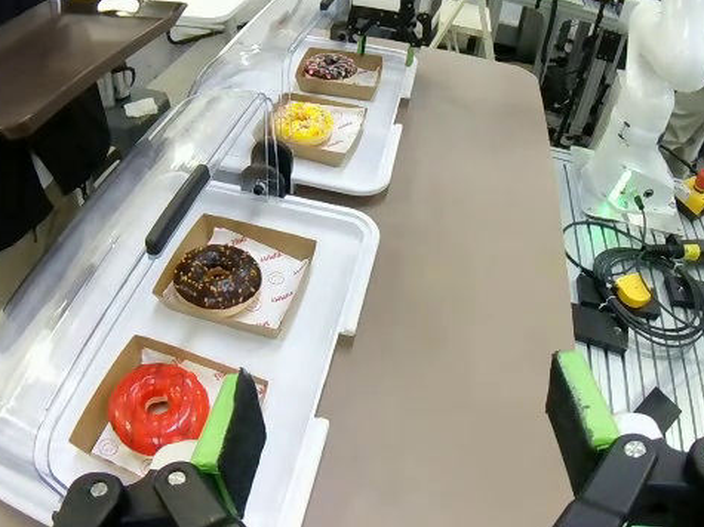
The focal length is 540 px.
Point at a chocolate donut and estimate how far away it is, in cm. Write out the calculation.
Position in the image: (217, 277)
Edges: (176, 265), (258, 290)
Apparent size = √((258 − 176)² + (290 − 265)²) = 86 px
Actual size ≈ 9.2 cm
Depth = focal length × actual size ÷ apparent size = 540 × 9.2 ÷ 86 = 57.8 cm
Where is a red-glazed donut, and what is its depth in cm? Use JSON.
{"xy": [154, 385], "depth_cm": 43.4}
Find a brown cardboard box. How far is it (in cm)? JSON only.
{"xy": [292, 244], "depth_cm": 60.0}
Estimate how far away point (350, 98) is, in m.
0.887
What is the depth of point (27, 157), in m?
0.657
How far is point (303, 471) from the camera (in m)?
0.410
